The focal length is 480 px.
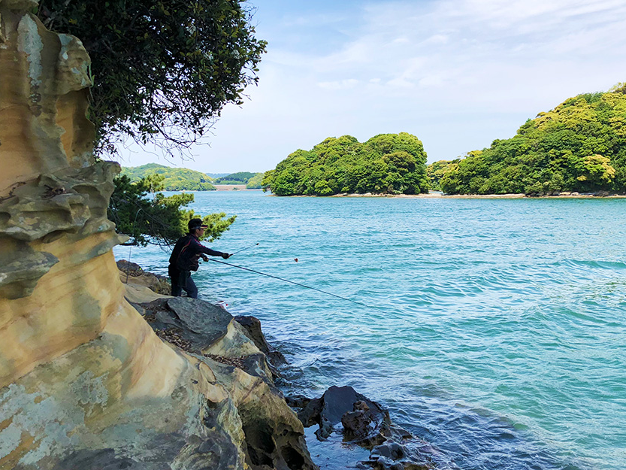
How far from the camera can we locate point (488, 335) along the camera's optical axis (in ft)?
37.9

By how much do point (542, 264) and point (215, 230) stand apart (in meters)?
14.6

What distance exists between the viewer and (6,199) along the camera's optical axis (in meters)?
3.19

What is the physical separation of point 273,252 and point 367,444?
71.8 ft

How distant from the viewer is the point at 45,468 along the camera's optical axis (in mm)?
3222

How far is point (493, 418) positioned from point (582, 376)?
282 centimetres

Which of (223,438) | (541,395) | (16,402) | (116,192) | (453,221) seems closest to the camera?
(16,402)

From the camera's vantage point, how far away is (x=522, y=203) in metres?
68.9

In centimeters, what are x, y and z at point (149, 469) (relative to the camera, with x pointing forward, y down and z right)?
(338, 165, -114)

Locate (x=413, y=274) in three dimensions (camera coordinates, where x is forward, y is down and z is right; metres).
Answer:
(19.83, 1.67, 4.23)

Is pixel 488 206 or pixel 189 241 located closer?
pixel 189 241

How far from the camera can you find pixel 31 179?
3.41m

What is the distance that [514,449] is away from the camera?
21.6 ft

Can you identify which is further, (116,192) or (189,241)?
(116,192)

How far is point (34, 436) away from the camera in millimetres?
3258

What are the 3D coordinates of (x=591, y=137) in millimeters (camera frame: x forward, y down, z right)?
(72802, -15235, 43405)

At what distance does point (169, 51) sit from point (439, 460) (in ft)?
22.5

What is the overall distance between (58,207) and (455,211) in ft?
197

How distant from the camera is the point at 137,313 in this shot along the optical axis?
4392 millimetres

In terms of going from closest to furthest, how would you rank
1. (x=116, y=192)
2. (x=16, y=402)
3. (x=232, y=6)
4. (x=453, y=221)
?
(x=16, y=402) → (x=232, y=6) → (x=116, y=192) → (x=453, y=221)

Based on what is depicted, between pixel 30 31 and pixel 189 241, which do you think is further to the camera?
pixel 189 241

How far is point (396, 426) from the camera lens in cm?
708

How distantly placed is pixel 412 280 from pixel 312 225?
2598 cm
